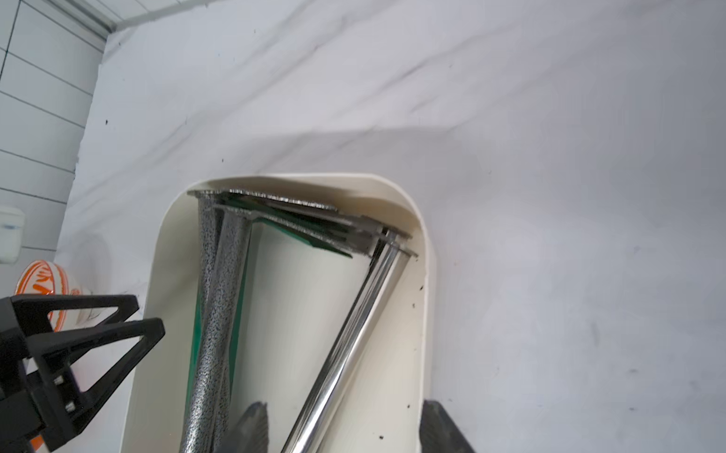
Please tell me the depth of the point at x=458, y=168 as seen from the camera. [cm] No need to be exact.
About 28 centimetres.
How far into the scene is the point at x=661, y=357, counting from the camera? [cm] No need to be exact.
It's roughly 20 centimetres from the lens.
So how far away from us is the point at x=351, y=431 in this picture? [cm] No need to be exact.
The point at x=351, y=431 sits about 26 centimetres away.
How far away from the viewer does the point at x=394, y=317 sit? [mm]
266 millimetres, roughly.
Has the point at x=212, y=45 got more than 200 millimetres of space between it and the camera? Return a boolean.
true
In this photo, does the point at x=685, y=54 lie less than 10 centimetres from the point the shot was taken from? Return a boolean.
false
